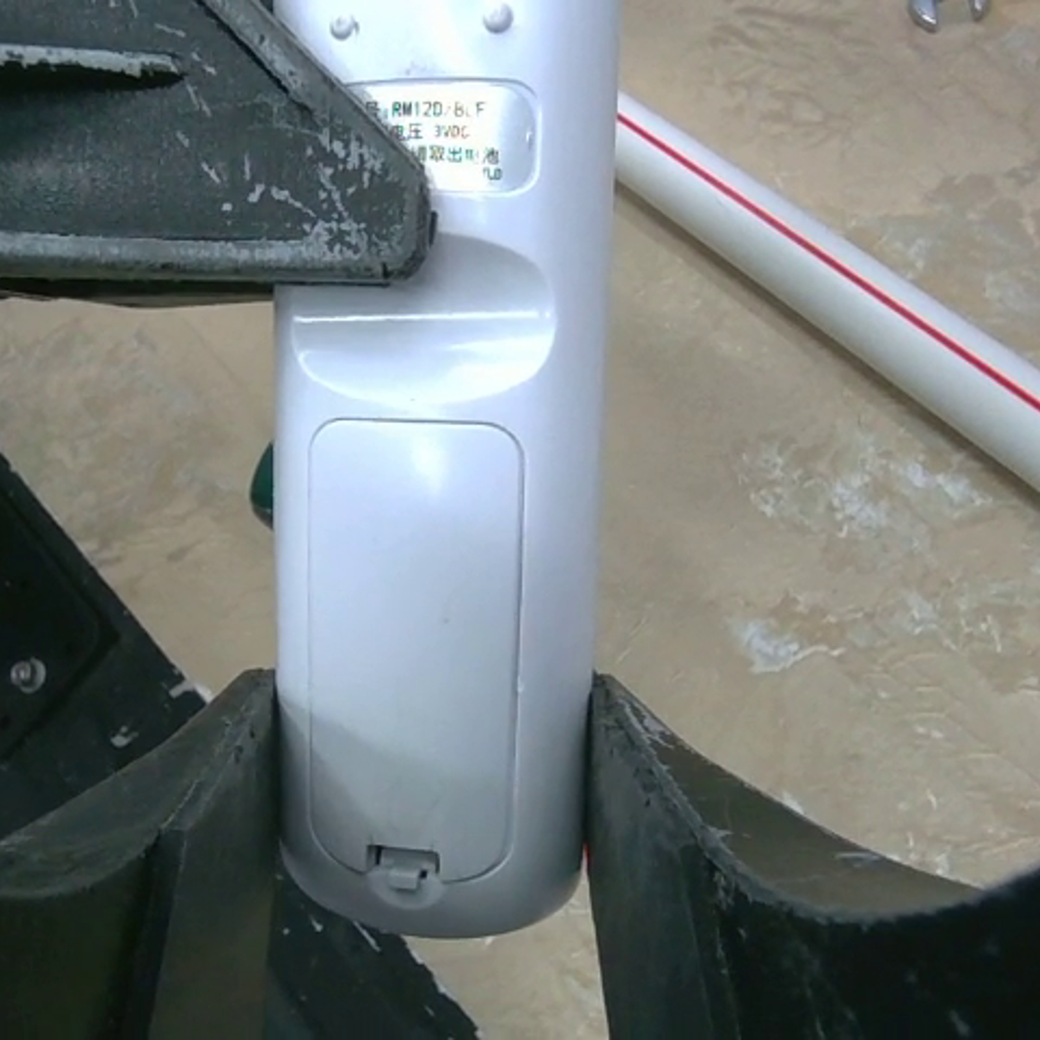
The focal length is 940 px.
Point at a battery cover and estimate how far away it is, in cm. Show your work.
Pixel: (414, 629)
Edges: (407, 849), (417, 422)
Size in pixels = sqrt((417 - 407)^2 + (849 - 422)^2) = 427 px
Actual size: about 5.5 cm
Depth = focal length * actual size / size in pixels = 940 * 5.5 / 427 = 12.1 cm
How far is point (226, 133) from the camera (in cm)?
10.8
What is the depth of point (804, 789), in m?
0.261
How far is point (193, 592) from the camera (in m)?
0.359
